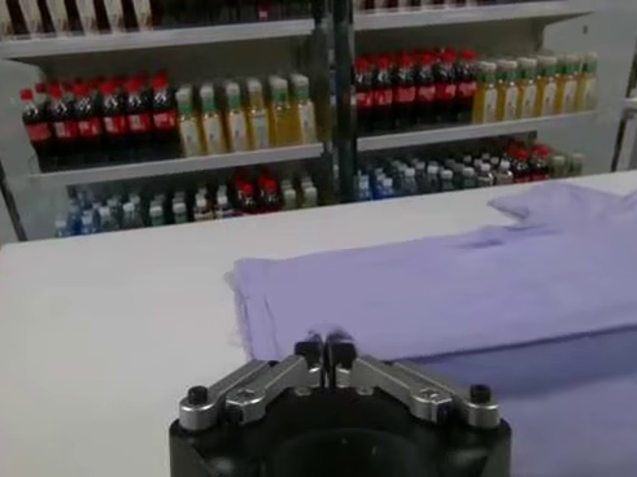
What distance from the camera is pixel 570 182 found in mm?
637

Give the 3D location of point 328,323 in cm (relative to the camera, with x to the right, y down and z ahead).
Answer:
(0.8, 6.7, 33.6)

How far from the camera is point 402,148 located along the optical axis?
163.5 centimetres

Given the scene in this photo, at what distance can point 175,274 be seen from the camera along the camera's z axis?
1.423ft

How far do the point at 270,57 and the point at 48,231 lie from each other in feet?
3.061

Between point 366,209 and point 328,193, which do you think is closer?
point 366,209

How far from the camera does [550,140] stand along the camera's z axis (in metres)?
1.777

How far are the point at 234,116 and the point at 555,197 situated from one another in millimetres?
949

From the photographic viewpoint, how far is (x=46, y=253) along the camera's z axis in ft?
1.626

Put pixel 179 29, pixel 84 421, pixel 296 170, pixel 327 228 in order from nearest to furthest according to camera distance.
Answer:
pixel 84 421
pixel 327 228
pixel 179 29
pixel 296 170

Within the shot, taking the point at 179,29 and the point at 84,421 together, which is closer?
the point at 84,421

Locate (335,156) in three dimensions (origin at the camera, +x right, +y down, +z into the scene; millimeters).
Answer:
(49, -244, 1270)

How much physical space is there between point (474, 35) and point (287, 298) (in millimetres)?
1640

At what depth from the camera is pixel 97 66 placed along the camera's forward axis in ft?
4.578

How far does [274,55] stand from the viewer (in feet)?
4.924

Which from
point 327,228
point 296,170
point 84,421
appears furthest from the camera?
point 296,170

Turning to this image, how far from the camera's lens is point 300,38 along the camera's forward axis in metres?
1.428

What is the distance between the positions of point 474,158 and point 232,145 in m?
0.922

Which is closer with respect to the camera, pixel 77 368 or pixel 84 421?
pixel 84 421

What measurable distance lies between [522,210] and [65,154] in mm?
1207

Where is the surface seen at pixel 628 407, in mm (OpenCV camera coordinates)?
(178, 97, 250)

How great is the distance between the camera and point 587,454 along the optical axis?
0.223 m

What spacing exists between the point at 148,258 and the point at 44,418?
22.4 cm
